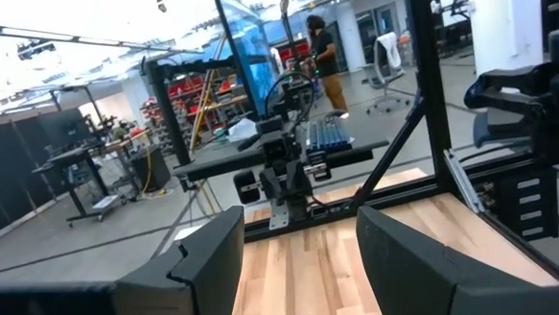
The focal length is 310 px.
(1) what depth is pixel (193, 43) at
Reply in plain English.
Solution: About 4.3 metres.
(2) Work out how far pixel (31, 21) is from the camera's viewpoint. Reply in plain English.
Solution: Somewhere near 3.3 metres.
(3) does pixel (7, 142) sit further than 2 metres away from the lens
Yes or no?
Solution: Yes
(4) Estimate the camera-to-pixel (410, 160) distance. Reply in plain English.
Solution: It's roughly 3.0 metres from the lens.
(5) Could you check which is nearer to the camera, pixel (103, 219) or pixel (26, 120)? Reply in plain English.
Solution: Pixel (103, 219) is closest.
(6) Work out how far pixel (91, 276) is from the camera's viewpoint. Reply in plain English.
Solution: Maybe 2.6 metres.
